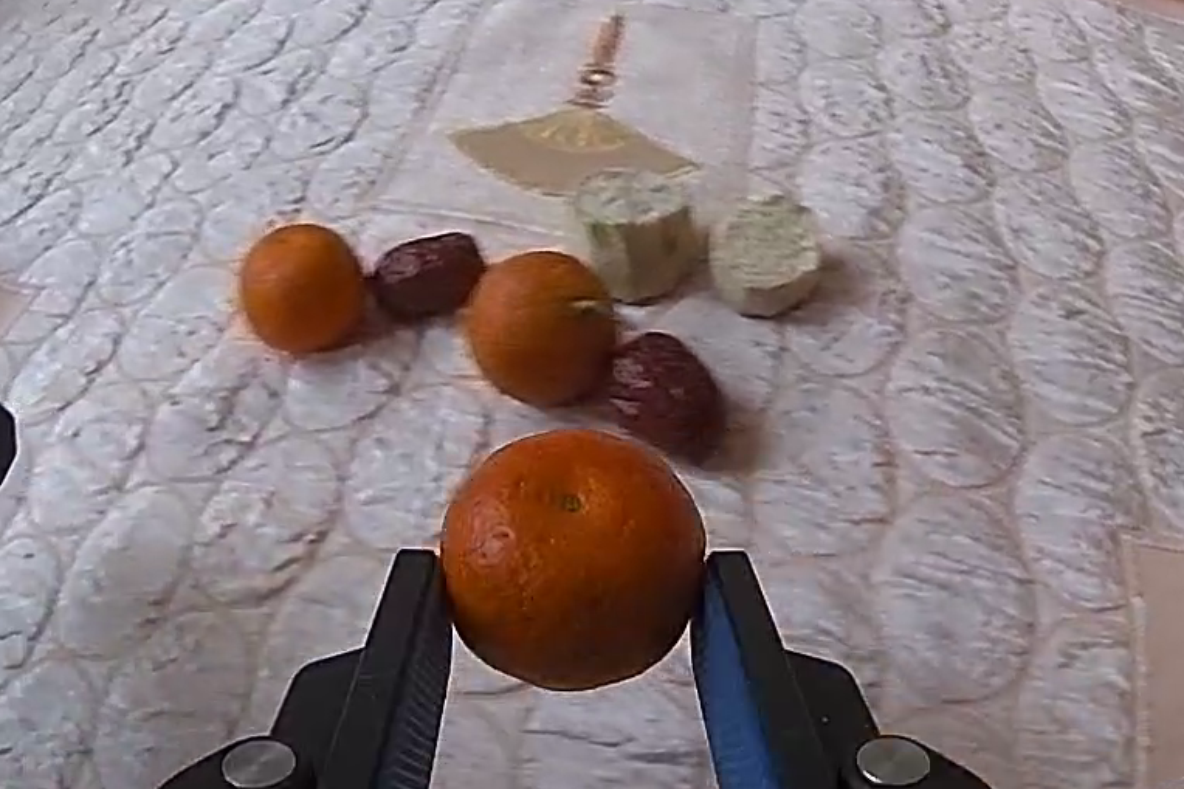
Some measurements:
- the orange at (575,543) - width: 32 mm
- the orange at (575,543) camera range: 109 mm
